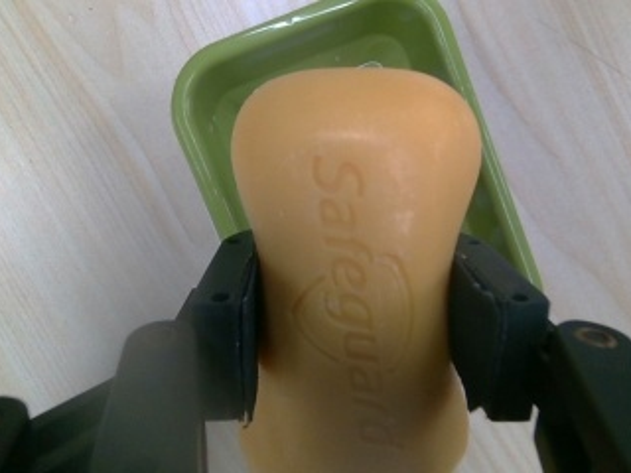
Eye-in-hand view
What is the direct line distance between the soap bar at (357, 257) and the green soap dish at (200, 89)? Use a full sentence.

The green soap dish at (200, 89) lies at a distance from the soap bar at (357, 257) of about 8.8 cm.

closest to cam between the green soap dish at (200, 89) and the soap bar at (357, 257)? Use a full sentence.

From the camera's viewpoint, the closer of the green soap dish at (200, 89) and the soap bar at (357, 257) is the soap bar.

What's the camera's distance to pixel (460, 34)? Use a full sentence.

Pixel (460, 34) sits 16.8 cm from the camera.

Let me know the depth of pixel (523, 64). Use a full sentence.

The distance between the lens and pixel (523, 64) is 17.0 cm.

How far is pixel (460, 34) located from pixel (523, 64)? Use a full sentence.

Taking depth into account, pixel (460, 34) and pixel (523, 64) are 2.8 cm apart.

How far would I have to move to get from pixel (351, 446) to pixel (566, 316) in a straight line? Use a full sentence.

Taking depth into account, pixel (351, 446) and pixel (566, 316) are 13.2 cm apart.

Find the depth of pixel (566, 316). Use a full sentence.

The range from the camera to pixel (566, 316) is 17.6 cm.

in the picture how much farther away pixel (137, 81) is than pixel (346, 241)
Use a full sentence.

Pixel (137, 81) is more remote from the camera than pixel (346, 241) by 8.8 cm.

